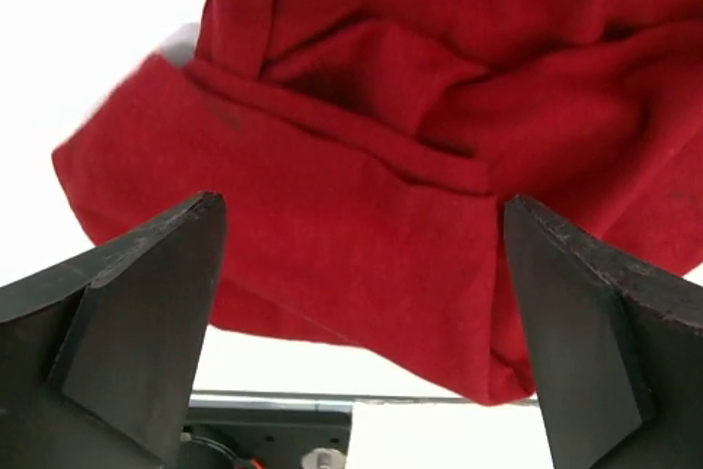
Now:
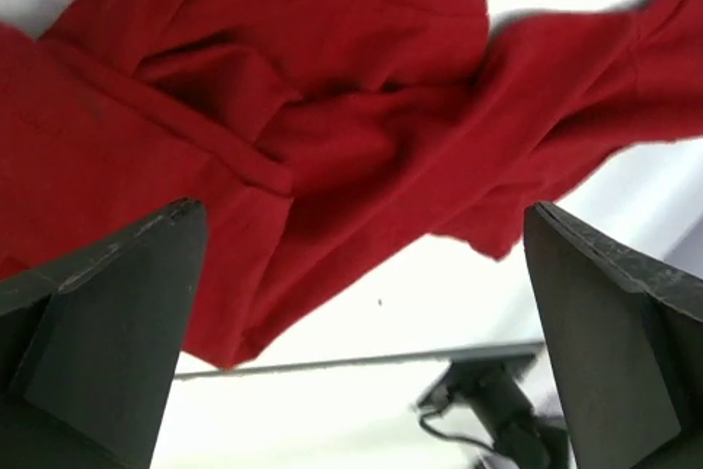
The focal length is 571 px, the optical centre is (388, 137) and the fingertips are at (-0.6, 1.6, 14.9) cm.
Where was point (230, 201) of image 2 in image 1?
[403, 206]
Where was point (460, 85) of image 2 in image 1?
out of view
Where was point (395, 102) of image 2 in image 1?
[631, 52]
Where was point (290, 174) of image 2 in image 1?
[482, 168]
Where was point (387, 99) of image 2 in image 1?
[617, 49]
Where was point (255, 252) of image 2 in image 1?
[464, 266]
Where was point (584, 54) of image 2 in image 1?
out of view
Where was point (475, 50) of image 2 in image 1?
out of view
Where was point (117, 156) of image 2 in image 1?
[268, 166]
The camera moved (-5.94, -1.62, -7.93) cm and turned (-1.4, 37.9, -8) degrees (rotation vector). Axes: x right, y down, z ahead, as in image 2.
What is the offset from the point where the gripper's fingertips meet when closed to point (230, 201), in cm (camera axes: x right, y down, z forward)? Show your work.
Match in image 1: (403, 206)
Lens distortion: small
Without the rotation = (403, 206) rotated by (1.4, -37.9, 8) degrees = (-44, 177)
Disparity in x = -44 − 230 = -274 px
Pixels from centre = -44 − 388 = -432 px
Depth = (focal length × move right − pixels from centre × move ahead) ÷ disparity = (571 × (-5.94) − (-432) × (-7.93)) ÷ (-274) = (-3391.74 − 3425.76) ÷ (-274) = -6817.5 ÷ (-274) = 24.9 cm
Right of the camera = (x − centre x) × depth ÷ focal length = (230 − 388) × 24.9 ÷ 571 = -6.9 cm
Down from the camera = (y − centre y) × depth ÷ focal length = (201 − 137) × 24.9 ÷ 571 = 2.8 cm
From the fingertips = (right, down, depth) − fingertips = (-6.9, 2.8, 24.9) − (-0.6, 1.6, 14.9) = (-6.3, 1.2, 10.0) cm
Would closing now pinch that exact spot? no
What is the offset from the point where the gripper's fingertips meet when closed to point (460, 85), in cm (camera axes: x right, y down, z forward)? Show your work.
Match in image 1: out of view, so can't triangulate
Depth ≈ 32.9 cm
Right of the camera = (x − centre x) × depth ÷ focal length = (460 − 388) × 32.9 ÷ 571 = 4.1 cm
Down from the camera = (y − centre y) × depth ÷ focal length = (85 − 137) × 32.9 ÷ 571 = -3.0 cm
From the fingertips = (right, down, depth) − fingertips = (4.1, -3.0, 32.9) − (-0.6, 1.6, 14.9) = (4.7, -4.6, 18.0) cm
Would closing now pinch that exact spot? no
